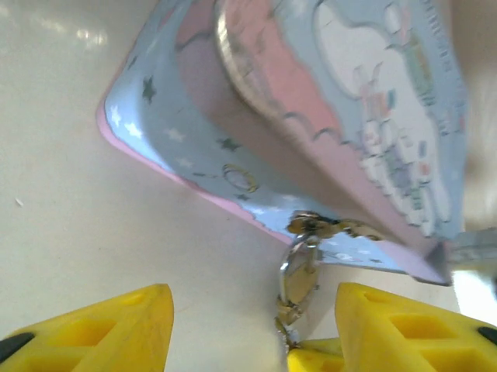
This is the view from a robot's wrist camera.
(1) Say whether the arm needs to shift left or right to align with the box @ column 373, row 116.
(1) left (2) right
Solution: (2)
(2) Measured only along the gripper's pointing direction, how far away from the fingertips is the padlock @ column 299, row 271?
(1) 25 mm (2) 52 mm
Solution: (2)
(3) The padlock @ column 299, row 271 sits on which side of the fingers, left or right?
(1) left (2) right
Solution: (2)
(4) What is the projected distance from the fingertips to the box @ column 373, row 116 along the approach direction?
(1) 31 mm (2) 64 mm
Solution: (1)
